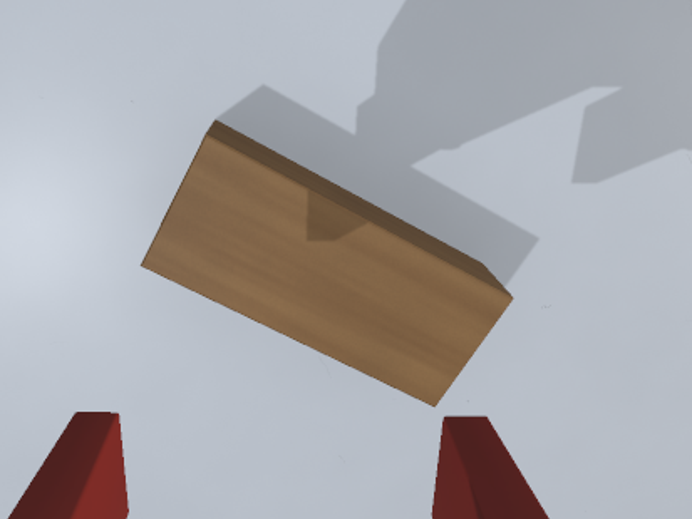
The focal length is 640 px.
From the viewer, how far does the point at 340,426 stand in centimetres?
23.9

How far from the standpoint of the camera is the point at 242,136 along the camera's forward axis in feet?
0.64

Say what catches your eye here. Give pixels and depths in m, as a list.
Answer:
- block [324, 267]: 0.184 m

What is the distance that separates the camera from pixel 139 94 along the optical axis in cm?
19.1

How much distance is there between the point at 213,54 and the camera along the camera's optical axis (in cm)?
19.0

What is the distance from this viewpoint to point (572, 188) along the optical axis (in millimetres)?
217

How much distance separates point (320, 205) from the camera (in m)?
0.18

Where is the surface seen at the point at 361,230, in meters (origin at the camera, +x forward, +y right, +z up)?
(0.181, 0.004, 0.008)

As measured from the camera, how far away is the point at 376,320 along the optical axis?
191 mm

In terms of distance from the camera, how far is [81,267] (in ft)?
0.68
